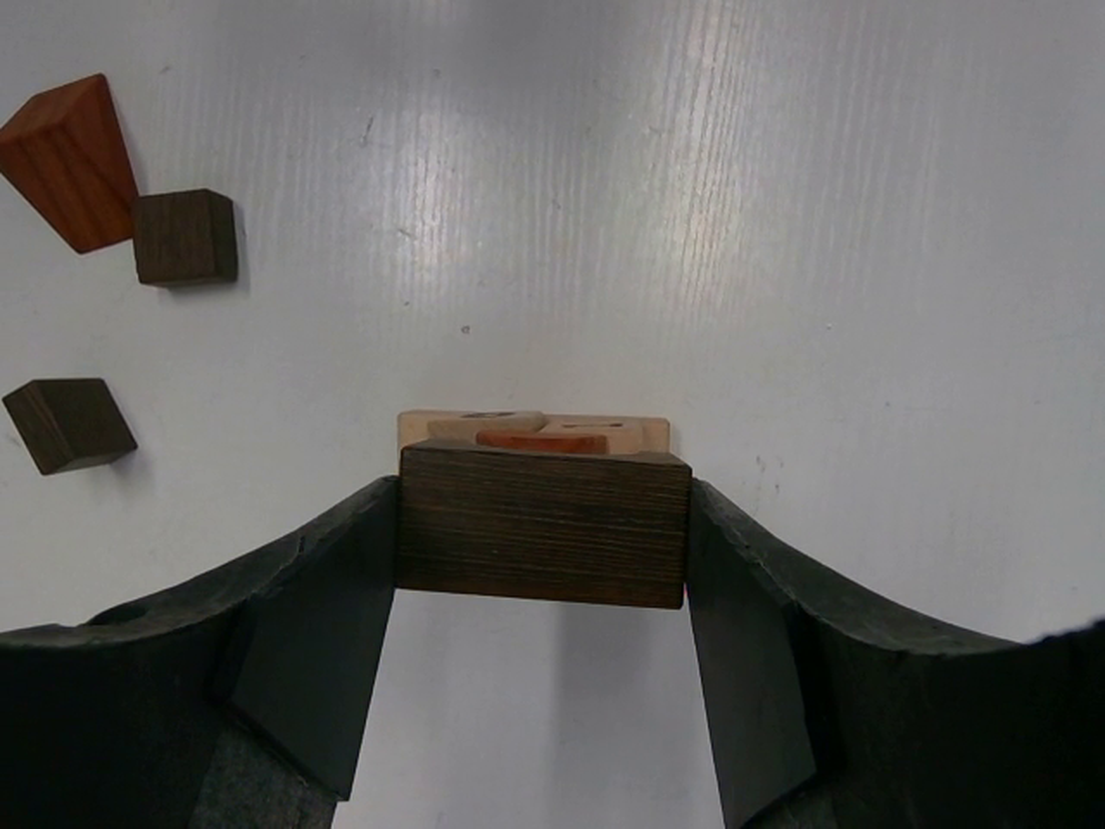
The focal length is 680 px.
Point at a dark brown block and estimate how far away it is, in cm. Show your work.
Position in the image: (544, 524)
Opposite edges: (400, 516), (688, 532)
Apparent size = √((688 − 400)² + (532 − 516)²) = 288 px
Actual size ≈ 5.8 cm
Distance from the camera = focal length × actual size ÷ apparent size = 680 × 5.8 ÷ 288 = 13.7 cm
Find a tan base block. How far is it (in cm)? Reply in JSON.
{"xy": [432, 420], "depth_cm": 22.2}
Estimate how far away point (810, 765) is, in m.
0.069
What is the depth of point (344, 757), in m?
0.111
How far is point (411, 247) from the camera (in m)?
0.234
